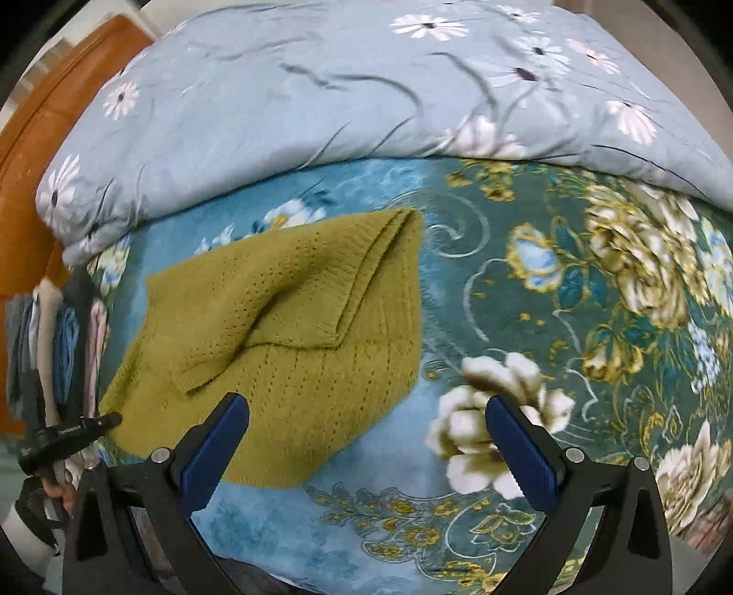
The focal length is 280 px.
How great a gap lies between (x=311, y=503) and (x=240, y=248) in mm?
329

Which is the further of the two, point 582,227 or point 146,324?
point 146,324

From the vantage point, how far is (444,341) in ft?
0.938

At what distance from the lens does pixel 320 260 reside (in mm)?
292

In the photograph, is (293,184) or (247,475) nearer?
(247,475)

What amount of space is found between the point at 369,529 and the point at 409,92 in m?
0.582

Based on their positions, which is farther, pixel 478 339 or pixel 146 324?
pixel 146 324

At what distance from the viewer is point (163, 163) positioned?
0.422 meters

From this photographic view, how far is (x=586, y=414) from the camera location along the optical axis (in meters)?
0.224

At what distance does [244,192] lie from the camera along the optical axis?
40.7cm

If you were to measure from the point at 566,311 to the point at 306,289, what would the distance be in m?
0.295

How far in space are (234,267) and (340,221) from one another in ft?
0.485

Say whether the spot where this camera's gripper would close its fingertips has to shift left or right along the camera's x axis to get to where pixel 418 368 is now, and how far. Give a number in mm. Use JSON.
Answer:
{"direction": "right", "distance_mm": 54}

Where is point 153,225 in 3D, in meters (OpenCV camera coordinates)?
(-0.460, -0.186, 0.463)

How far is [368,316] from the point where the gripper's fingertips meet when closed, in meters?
0.167

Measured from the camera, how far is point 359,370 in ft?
0.939

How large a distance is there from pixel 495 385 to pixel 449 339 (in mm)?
69

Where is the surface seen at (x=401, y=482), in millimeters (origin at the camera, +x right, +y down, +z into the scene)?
(39, 184, 259)

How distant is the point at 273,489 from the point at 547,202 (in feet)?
1.662

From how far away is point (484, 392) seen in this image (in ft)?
0.858

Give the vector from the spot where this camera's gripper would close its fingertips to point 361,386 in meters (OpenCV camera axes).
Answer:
(-0.005, 0.042, 0.154)

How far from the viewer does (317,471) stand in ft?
0.924

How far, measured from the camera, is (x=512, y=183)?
0.304 m

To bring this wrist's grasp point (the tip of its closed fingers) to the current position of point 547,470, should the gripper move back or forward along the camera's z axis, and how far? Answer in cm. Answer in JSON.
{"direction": "back", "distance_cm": 6.9}

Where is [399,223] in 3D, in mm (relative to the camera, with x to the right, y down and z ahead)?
(37, -94, 288)
